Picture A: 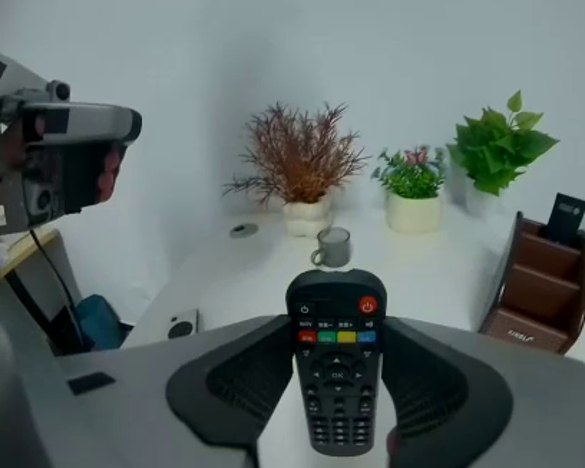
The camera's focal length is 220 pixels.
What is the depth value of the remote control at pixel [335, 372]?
97mm

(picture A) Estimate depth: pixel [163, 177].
642mm

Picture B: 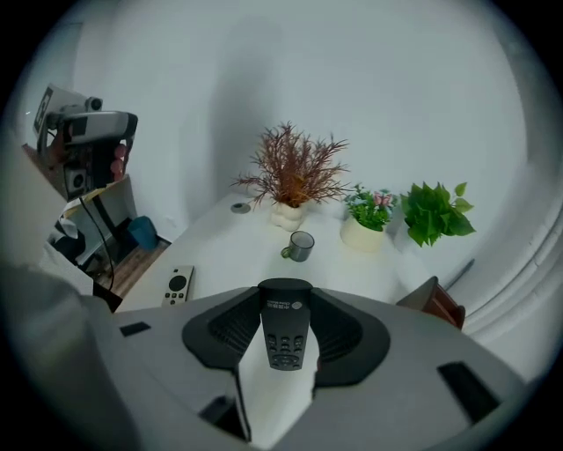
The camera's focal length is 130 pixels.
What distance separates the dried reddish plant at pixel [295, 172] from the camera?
292mm

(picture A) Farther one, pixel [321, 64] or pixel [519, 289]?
pixel [321, 64]

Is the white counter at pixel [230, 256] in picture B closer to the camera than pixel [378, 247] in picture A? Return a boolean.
true

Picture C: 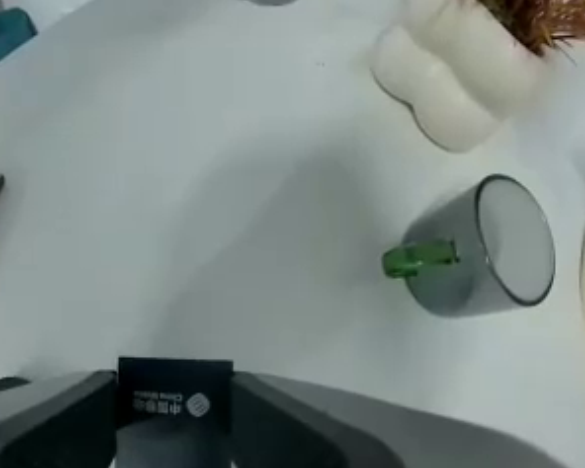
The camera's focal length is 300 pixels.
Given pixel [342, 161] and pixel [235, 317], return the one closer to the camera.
pixel [235, 317]

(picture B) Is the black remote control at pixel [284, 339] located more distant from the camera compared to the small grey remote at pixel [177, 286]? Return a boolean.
false

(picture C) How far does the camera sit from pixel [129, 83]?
150mm

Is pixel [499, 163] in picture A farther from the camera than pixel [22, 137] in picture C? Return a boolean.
true

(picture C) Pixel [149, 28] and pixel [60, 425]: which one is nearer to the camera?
pixel [60, 425]

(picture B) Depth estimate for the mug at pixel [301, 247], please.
282mm

